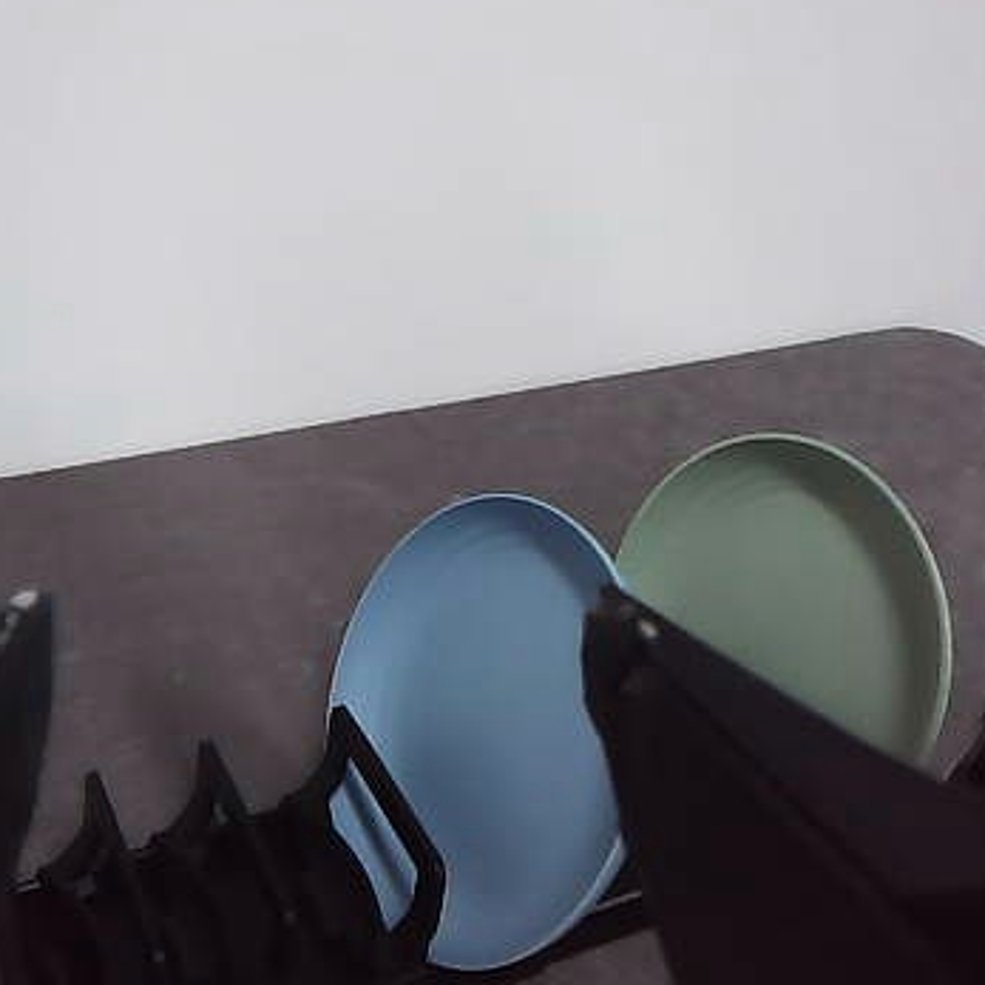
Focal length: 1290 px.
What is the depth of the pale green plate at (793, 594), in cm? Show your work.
Real span ≈ 16.5 cm
Edge pixels: (666, 480), (949, 654)
Span in pixels = √((949 - 666)² + (654 - 480)²) = 332 px
Distance from the camera = focal length · real span / span in pixels = 1290 · 16.5 / 332 = 64.1 cm
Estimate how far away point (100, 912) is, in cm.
55.5
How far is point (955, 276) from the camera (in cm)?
119.4
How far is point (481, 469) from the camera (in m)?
0.943
